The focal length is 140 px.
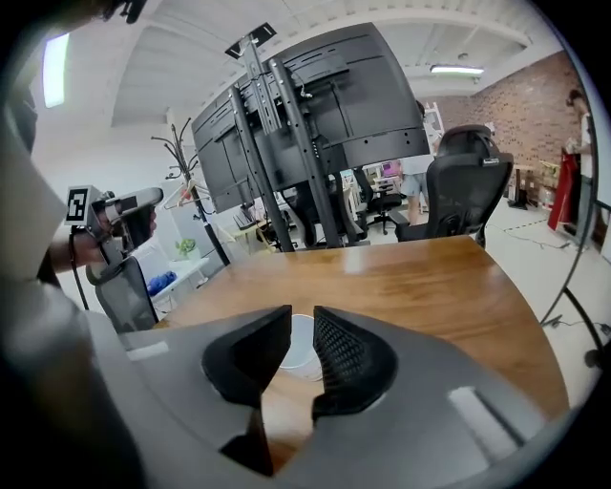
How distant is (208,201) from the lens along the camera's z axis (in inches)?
39.84

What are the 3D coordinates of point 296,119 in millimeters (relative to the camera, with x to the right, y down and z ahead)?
(-27, -386, 387)

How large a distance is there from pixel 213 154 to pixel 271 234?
63.80 inches

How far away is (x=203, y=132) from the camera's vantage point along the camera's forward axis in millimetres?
646

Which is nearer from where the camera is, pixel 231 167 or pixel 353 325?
pixel 353 325

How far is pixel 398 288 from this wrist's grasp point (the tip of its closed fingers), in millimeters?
259

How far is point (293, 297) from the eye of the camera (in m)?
0.345

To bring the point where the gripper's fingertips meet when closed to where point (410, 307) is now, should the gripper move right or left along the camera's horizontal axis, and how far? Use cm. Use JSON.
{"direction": "right", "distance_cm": 19.9}

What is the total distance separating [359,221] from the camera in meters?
1.244

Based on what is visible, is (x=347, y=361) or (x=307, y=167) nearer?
(x=347, y=361)

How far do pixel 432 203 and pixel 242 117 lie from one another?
0.843 m

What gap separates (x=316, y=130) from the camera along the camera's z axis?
486 mm

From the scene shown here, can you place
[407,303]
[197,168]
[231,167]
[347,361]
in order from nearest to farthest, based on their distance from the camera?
[347,361] → [407,303] → [231,167] → [197,168]

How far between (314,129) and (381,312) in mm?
631

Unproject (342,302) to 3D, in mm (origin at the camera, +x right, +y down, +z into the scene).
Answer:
(79, 133, 285)

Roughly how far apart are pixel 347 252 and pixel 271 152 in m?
0.512

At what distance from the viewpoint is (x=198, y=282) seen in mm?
1183

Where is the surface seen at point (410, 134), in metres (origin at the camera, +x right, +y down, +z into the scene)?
(0.378, -0.374, 0.374)

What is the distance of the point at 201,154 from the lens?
0.715m

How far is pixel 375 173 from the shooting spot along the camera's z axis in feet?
8.425

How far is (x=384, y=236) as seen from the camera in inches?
78.37

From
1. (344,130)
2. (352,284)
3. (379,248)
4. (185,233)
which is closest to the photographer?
(352,284)

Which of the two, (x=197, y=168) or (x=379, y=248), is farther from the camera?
(x=197, y=168)

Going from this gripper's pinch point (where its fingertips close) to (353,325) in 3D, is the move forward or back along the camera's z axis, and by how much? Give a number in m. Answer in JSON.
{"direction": "back", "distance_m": 0.032}

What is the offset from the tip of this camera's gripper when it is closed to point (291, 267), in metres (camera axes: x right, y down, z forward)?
(-0.038, 0.044, 0.376)

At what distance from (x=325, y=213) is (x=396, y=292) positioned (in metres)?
0.340

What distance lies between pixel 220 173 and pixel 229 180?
9.0 cm
